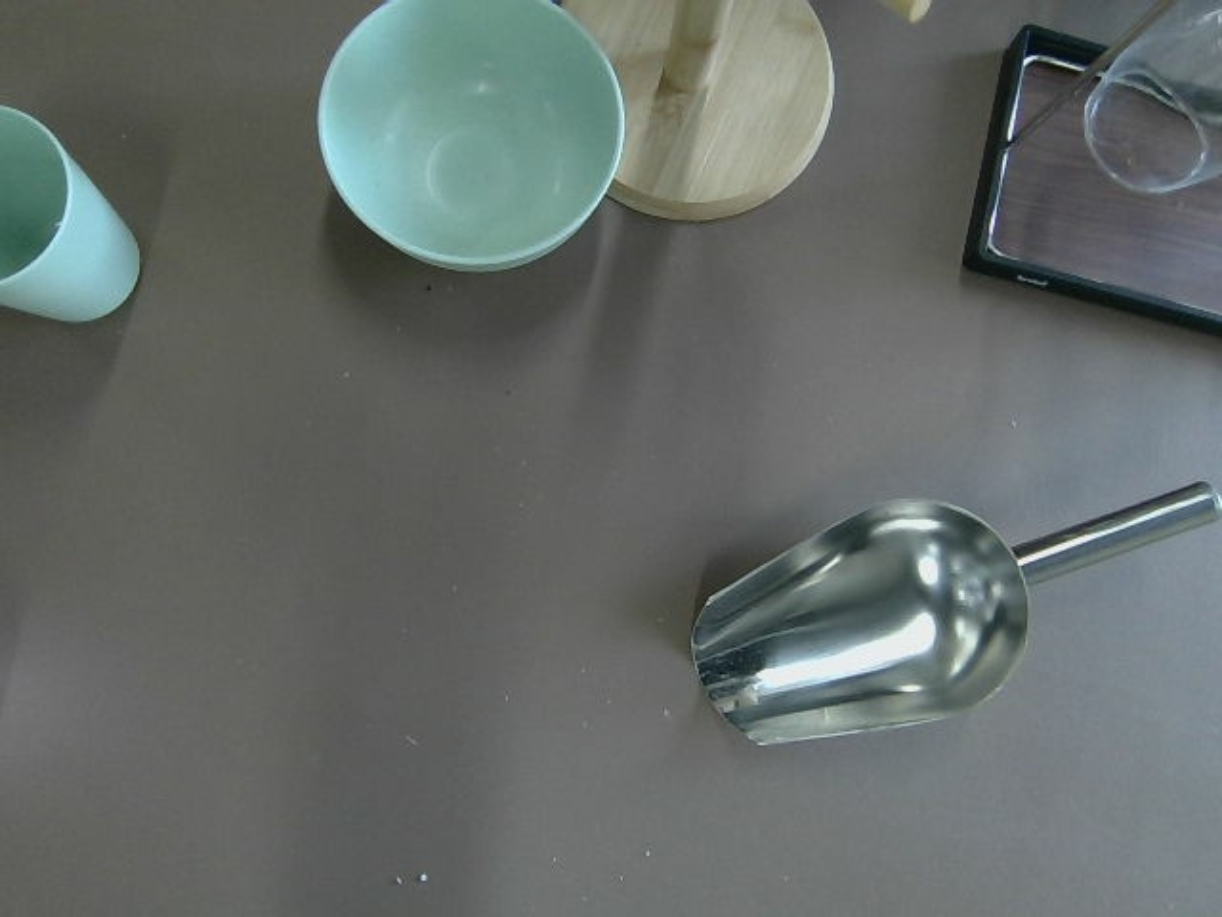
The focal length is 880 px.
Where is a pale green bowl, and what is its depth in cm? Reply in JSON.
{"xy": [470, 130], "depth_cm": 44.6}
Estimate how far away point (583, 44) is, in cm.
40.6
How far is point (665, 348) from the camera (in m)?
0.444
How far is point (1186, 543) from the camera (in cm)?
44.8
